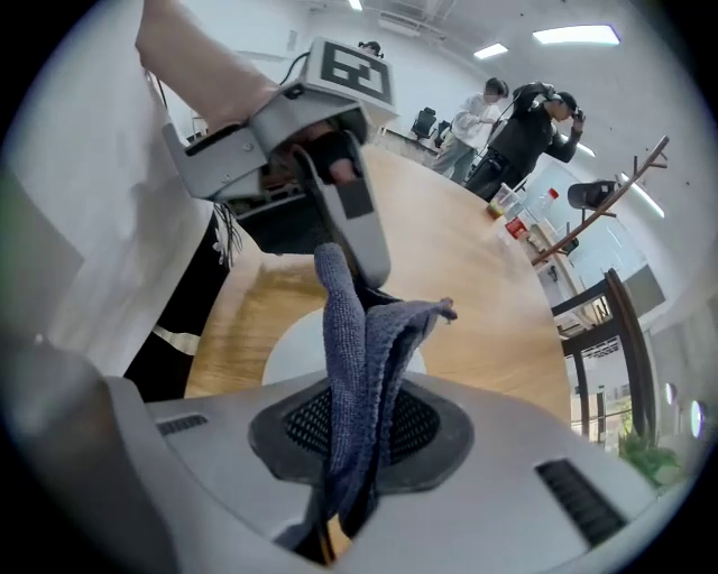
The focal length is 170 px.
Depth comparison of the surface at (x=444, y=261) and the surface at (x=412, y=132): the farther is the surface at (x=412, y=132).
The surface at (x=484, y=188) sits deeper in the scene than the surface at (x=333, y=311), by 106.8cm.
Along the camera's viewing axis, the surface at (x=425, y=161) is 323.8cm out.
